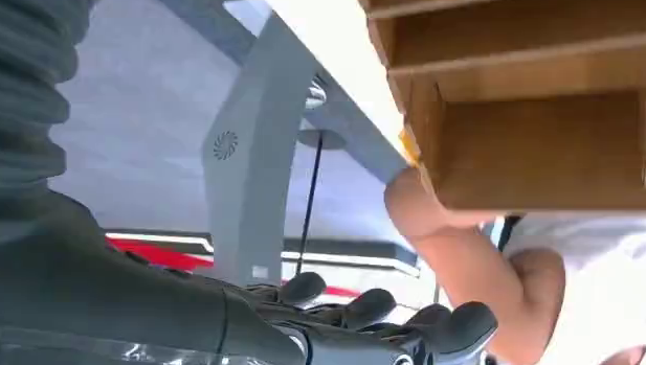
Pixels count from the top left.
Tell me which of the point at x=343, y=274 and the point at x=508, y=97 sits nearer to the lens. The point at x=508, y=97
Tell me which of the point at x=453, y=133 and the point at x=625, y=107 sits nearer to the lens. The point at x=625, y=107
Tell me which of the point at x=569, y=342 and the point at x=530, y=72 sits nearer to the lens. The point at x=530, y=72
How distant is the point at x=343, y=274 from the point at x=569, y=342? 489.4 centimeters
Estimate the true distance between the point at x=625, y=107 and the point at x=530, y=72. 4.9 centimeters
